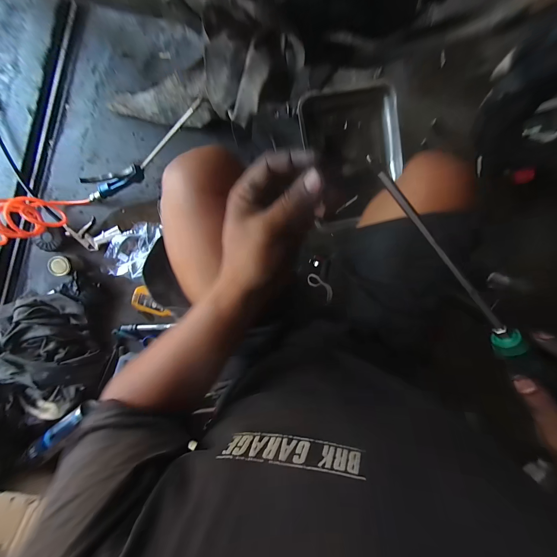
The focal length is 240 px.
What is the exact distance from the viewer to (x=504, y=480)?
19.3 centimetres

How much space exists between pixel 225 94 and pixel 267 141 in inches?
11.87

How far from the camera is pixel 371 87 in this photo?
616 millimetres

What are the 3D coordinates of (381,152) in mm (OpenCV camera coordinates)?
(276, -340, 655)

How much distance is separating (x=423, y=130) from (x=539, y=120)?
12.02 inches

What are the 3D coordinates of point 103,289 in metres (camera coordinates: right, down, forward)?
(-0.467, 0.031, 0.650)

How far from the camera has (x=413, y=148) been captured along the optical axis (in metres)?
0.66

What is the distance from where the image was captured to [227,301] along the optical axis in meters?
0.21

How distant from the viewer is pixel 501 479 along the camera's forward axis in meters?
0.19

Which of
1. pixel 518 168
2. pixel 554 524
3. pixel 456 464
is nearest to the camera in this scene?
pixel 554 524

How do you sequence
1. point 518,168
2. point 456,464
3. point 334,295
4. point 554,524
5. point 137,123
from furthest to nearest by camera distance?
point 518,168, point 137,123, point 334,295, point 456,464, point 554,524

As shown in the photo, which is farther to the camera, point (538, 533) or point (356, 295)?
point (356, 295)

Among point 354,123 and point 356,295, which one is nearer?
point 356,295

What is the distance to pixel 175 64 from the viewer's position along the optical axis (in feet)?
1.98

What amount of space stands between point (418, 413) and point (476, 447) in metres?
0.05

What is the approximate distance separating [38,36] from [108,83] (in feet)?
0.61

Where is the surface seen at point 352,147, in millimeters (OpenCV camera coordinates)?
(200, -356, 661)

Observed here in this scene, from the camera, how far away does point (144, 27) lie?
0.59 meters

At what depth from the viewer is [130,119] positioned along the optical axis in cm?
60.3

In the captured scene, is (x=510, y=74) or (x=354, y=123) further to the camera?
(x=354, y=123)

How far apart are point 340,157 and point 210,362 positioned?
0.64 meters

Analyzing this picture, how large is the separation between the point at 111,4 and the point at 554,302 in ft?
4.03

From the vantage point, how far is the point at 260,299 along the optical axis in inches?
9.36
